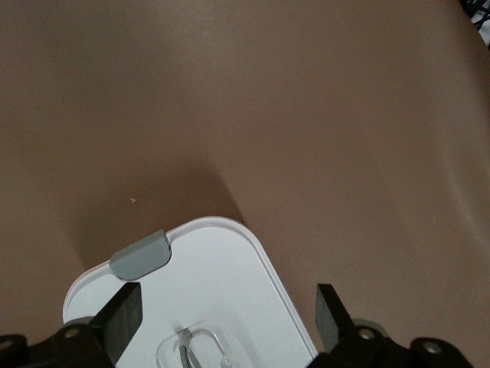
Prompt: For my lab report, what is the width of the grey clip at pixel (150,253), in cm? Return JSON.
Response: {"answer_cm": 3.5}

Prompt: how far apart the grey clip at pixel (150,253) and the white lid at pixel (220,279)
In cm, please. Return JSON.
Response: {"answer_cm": 7.8}

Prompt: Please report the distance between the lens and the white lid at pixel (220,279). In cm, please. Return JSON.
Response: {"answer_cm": 31.7}

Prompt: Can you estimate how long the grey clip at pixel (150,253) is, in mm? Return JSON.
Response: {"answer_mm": 66}

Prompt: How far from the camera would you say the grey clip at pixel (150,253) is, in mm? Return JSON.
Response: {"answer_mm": 306}

